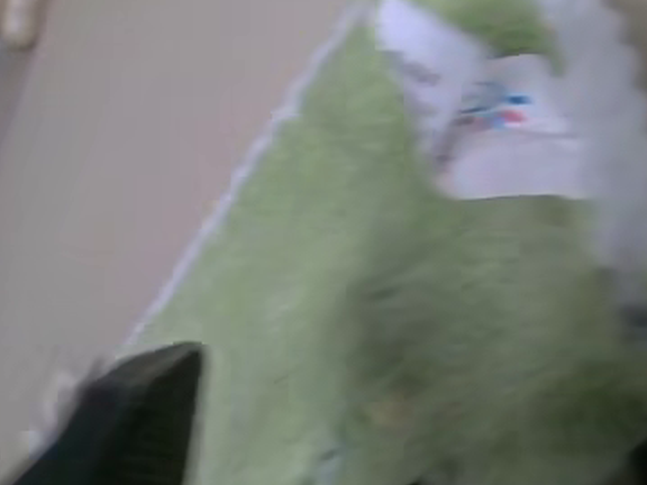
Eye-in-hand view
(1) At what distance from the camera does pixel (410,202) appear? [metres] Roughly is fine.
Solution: 0.13 metres from the camera.
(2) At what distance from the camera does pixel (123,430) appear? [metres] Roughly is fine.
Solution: 0.07 metres from the camera.
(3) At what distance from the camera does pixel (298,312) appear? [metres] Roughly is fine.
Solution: 0.16 metres from the camera.
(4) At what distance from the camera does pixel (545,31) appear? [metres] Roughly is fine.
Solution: 0.11 metres from the camera.
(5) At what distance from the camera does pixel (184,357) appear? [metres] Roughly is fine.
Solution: 0.10 metres from the camera.
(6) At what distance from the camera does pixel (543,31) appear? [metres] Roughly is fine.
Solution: 0.11 metres from the camera.
